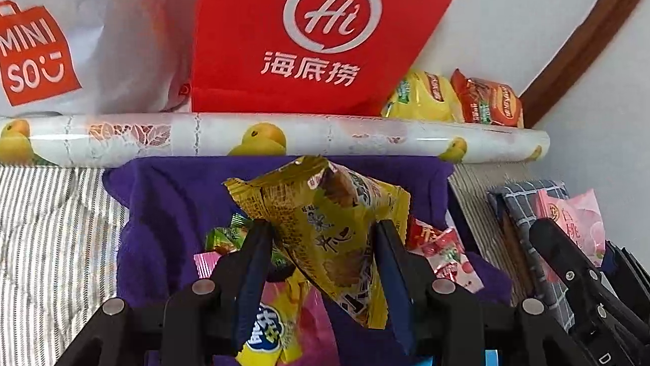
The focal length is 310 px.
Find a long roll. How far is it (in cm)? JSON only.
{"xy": [247, 139], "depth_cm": 26.4}
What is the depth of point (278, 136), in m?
0.27
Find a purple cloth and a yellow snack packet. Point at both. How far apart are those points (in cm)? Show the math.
Purple cloth: at (167, 202), depth ≈ 23.4 cm
Yellow snack packet: at (328, 227), depth ≈ 10.4 cm
Difference across the image ≈ 13.3 cm
Depth difference = 23.4 - 10.4 = 13.0 cm
Straight-line distance = sqrt(difference across the image^2 + depth difference^2) = sqrt(13.3^2 + 13.0^2) = 18.6 cm
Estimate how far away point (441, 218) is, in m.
0.33
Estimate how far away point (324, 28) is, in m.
0.26
